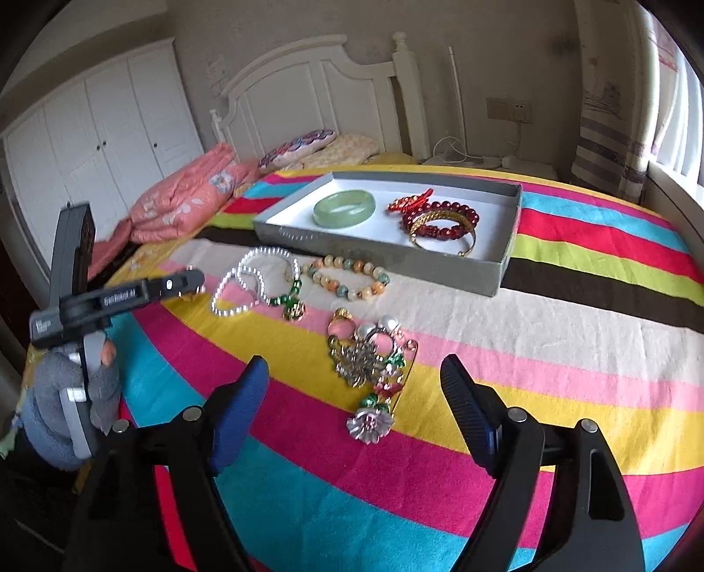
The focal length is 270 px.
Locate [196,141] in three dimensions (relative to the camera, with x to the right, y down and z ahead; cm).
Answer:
(-136.8, -129.8, 179.8)

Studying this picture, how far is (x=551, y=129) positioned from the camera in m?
0.67

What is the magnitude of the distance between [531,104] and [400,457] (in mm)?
1122

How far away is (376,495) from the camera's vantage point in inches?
4.19

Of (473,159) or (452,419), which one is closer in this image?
(452,419)

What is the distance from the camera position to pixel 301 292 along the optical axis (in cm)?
23.9

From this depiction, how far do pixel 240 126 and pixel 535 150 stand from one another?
1693 millimetres

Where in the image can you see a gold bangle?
(445, 233)

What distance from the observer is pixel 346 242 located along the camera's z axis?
0.24m

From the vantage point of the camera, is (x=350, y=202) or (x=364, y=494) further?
(x=350, y=202)

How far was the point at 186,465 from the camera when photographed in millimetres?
48

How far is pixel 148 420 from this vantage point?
0.16 m

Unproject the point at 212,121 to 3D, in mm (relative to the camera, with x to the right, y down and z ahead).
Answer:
(-1058, -1271, 1533)

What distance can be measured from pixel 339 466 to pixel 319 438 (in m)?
0.02

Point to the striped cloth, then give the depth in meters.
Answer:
[528,335], 0.153 meters

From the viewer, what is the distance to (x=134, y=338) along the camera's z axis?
0.812 feet

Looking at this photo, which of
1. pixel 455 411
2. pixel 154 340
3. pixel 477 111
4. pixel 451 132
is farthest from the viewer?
pixel 451 132

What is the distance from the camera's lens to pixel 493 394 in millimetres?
79

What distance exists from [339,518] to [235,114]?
78.22 inches
